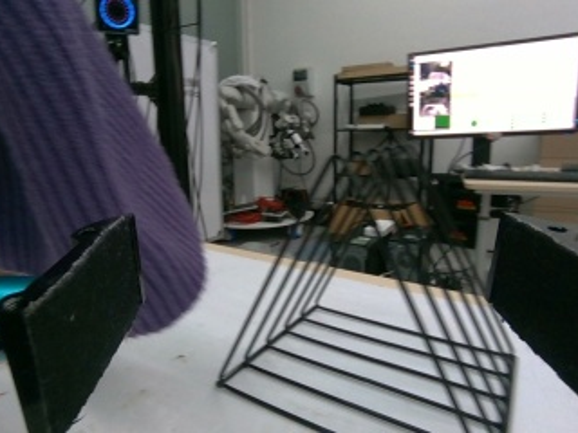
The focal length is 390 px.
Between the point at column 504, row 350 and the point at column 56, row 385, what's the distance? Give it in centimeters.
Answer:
About 38.1 cm.
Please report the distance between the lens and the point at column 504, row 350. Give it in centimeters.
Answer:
About 35.2 cm.
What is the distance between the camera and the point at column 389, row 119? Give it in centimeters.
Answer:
About 315.3 cm.
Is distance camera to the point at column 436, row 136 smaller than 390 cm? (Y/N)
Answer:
Y.
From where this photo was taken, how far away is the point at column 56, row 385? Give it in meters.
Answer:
About 0.059 m.
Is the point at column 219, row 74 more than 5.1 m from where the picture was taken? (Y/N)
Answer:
N.
